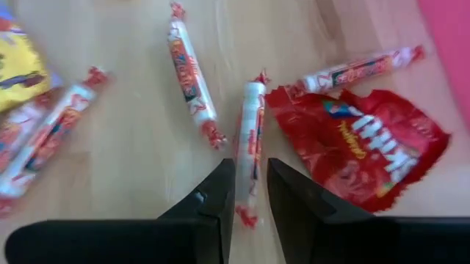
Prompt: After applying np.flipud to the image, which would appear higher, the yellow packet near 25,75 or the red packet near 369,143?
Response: the red packet

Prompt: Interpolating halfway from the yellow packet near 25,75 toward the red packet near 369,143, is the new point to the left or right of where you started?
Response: right

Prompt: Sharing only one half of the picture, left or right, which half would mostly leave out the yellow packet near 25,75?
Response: right

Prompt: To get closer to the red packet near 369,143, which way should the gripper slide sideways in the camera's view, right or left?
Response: right

